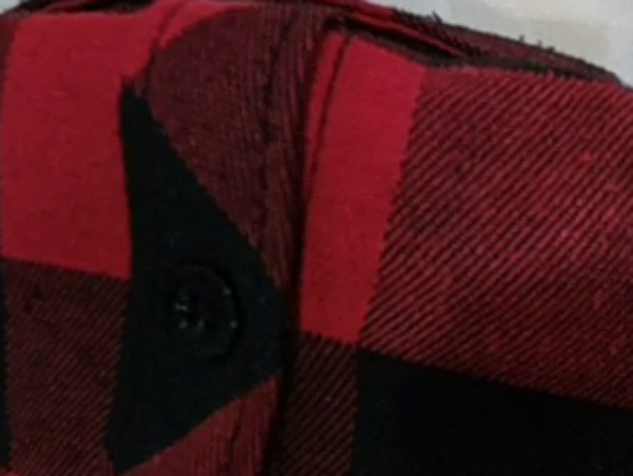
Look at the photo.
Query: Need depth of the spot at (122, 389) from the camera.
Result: 3.7 inches.
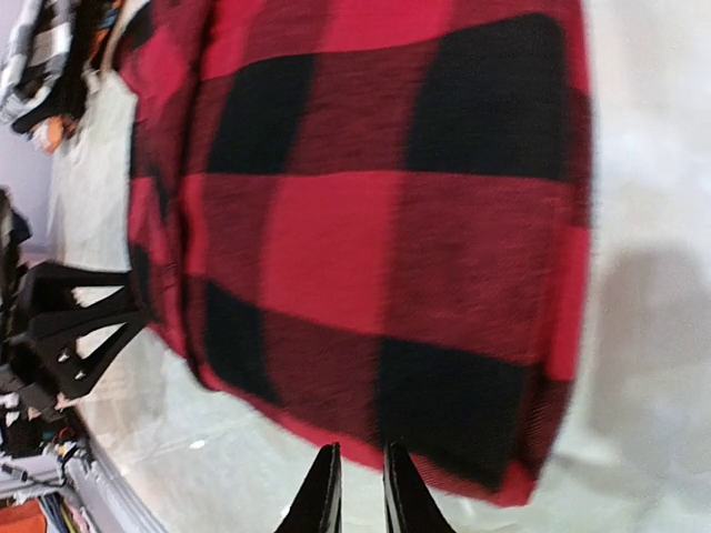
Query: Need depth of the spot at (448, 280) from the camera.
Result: 3.5 inches.
